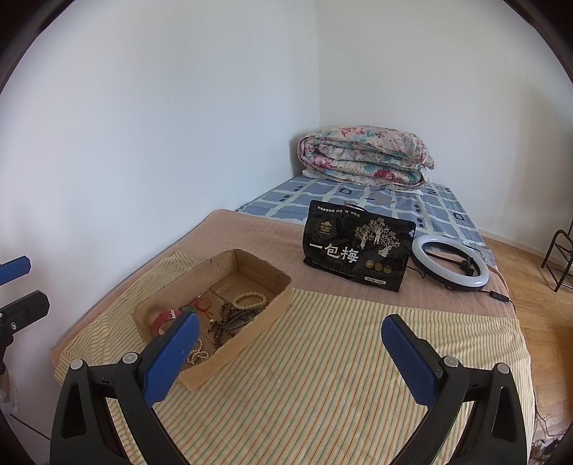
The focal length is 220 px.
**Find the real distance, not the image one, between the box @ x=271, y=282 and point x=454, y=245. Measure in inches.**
~22.3 inches

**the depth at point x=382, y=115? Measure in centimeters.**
It's about 123.1 centimeters away.

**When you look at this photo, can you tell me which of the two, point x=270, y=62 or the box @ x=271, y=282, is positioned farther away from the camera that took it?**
Point x=270, y=62 is farther.

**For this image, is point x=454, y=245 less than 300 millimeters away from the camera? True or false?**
false

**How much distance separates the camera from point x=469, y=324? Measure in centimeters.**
Roughly 31.4 centimeters from the viewpoint.

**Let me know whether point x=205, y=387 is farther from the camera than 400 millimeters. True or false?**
false

